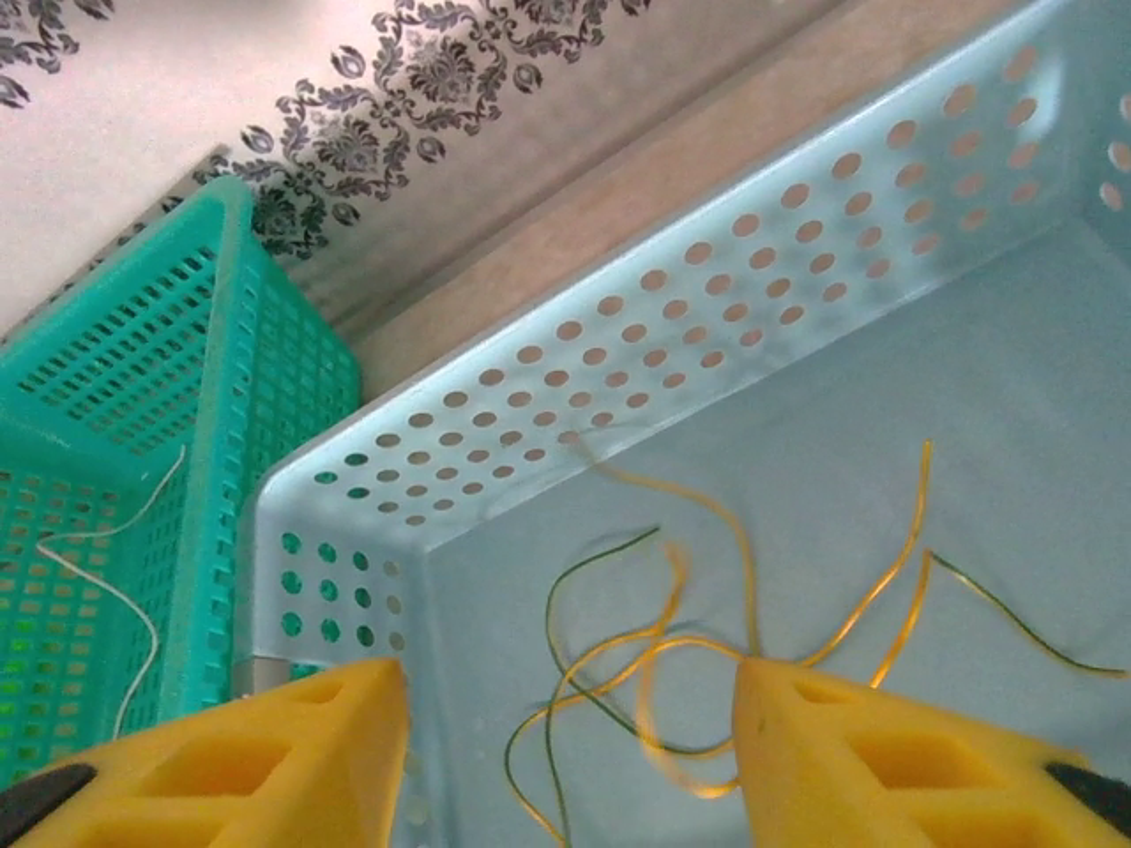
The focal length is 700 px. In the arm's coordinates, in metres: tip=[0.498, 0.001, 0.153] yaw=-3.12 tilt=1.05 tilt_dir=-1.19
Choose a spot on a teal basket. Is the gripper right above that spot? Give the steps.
Teal basket: at (186, 345)
Where the gripper would land: (820, 747)
Offset right in the picture ≈ -0.282 m
Offset up in the picture ≈ 0.206 m
Picture right, in the arm's axes = (cos(yaw), sin(yaw)) = (cos(-3.12), sin(-3.12)) = (-1.000, -0.022)
Picture up, in the arm's axes = (-sin(yaw), cos(yaw)) = (0.022, -1.000)
Move = offset right * picture right + offset up * picture up = -0.282 * (-1.000, -0.022) + 0.206 * (0.022, -1.000) = (0.287, -0.200) m
Goal = tip + move = (0.498, 0.001) + (0.287, -0.200) = (0.785, -0.199) m
Length of the move = sqrt(0.287^2 + (-0.200)^2) = 0.350 m
Lined up (within 0.02 m)? 0.350 >= 0.02, so no
